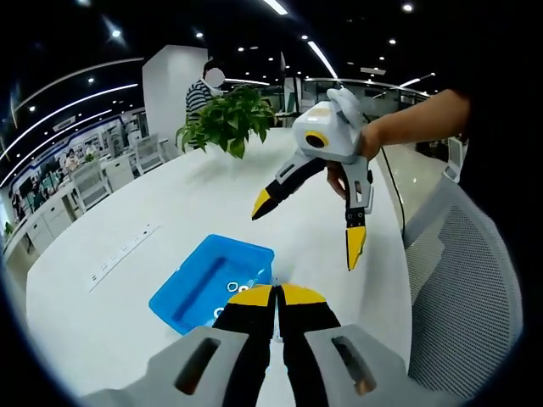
sensor-to-spot at 259,256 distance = 0.267 meters
depth order the spot at 171,117 vs the spot at 332,274 - farther = the spot at 171,117
the spot at 316,274 camera range = 0.272 meters
proximity winner the spot at 320,199 vs the spot at 145,193 = the spot at 320,199
true distance the spot at 320,199 to the spot at 145,193 = 0.669 meters
the spot at 227,203 depth from viewpoint = 0.486 meters
